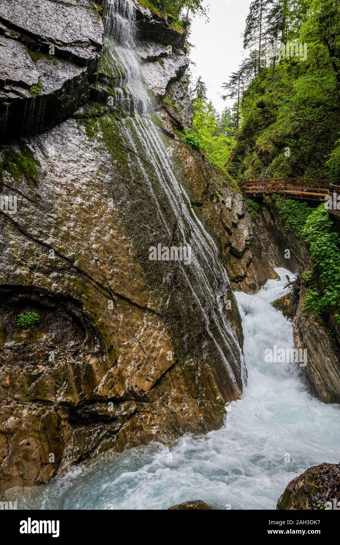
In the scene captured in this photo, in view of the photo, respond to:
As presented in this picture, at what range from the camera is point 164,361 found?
277 inches

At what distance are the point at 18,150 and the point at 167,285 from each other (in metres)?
5.07

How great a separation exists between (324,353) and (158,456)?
638 centimetres

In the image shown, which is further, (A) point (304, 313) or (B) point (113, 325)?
(A) point (304, 313)

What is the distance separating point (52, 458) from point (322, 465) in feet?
14.7

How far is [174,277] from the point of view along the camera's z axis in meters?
8.27

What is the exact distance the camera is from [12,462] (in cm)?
459

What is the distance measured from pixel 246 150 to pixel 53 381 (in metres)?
22.9

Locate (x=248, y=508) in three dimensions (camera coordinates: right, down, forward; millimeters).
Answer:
(1393, 4187, 4891)

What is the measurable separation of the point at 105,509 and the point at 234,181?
54.3 feet

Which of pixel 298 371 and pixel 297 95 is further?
pixel 297 95

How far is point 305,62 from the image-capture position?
18922 millimetres

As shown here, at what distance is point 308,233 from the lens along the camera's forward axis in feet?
35.7

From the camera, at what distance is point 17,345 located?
5.32 m

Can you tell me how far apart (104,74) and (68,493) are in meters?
11.9

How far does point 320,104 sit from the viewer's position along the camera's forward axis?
56.5 feet

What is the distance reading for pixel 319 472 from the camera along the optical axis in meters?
3.86

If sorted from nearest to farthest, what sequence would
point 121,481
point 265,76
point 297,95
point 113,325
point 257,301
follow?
point 121,481 → point 113,325 → point 257,301 → point 297,95 → point 265,76

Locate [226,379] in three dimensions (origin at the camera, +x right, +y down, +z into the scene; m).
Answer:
(1.71, 3.23, 8.34)

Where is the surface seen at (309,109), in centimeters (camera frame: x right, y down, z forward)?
(898, -1045, 1773)

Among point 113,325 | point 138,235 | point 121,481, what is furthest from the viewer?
point 138,235

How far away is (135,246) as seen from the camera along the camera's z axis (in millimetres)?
7758
